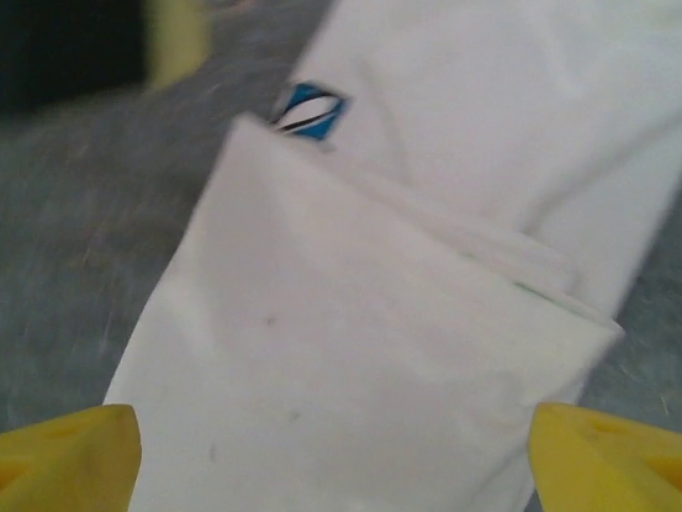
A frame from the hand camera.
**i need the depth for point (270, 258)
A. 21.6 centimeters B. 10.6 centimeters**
A.

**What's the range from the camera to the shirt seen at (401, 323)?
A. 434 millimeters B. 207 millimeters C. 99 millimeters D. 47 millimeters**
B.

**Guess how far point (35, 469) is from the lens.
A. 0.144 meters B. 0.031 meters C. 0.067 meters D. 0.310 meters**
C.

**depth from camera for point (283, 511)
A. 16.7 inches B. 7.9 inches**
B.

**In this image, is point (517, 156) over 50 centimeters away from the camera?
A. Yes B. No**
B.

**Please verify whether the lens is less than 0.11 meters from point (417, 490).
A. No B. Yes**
A.

